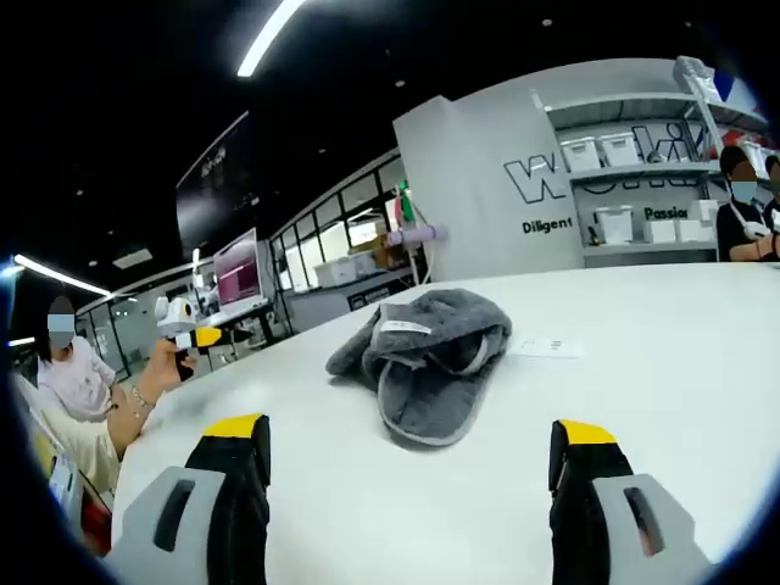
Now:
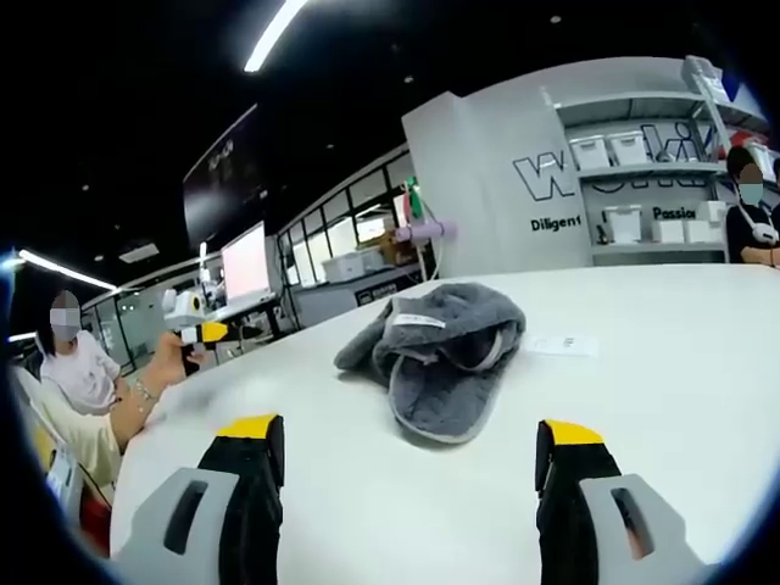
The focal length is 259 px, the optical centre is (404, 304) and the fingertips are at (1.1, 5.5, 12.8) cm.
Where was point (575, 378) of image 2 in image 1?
[562, 380]
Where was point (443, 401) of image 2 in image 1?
[430, 404]
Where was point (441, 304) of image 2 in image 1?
[428, 310]
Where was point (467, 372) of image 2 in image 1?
[454, 376]
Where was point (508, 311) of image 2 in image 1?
[494, 316]
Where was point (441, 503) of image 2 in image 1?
[429, 504]
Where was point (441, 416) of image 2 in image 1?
[428, 419]
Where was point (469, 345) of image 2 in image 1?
[456, 350]
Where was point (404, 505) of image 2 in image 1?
[392, 505]
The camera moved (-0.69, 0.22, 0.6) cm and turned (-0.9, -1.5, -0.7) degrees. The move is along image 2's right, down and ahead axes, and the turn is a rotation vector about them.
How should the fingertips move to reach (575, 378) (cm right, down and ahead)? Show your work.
In image 1: (562, 380)
Lens distortion: too large to triangulate
Depth ~ 22.3 cm
Right of the camera ~ 18.1 cm
Down from the camera ~ 7.8 cm
Offset = (right, down, depth) - fingertips = (18.1, 7.8, 22.3) - (1.1, 5.5, 12.8) = (17.0, 2.3, 9.5) cm
Between the fingers? no
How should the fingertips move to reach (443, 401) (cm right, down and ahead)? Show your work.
In image 1: (430, 404)
Lens distortion: small
Corrected for the turn = (430, 404) rotated by (0.9, 1.5, 0.7) degrees = (435, 400)
Shift in x = 435 - 443 = -8 px, too small to triangulate
Depth ~ 24.5 cm
Right of the camera ~ 3.8 cm
Down from the camera ~ 9.7 cm
Offset = (right, down, depth) - fingertips = (3.8, 9.7, 24.5) - (1.1, 5.5, 12.8) = (2.7, 4.2, 11.7) cm
Between the fingers? no
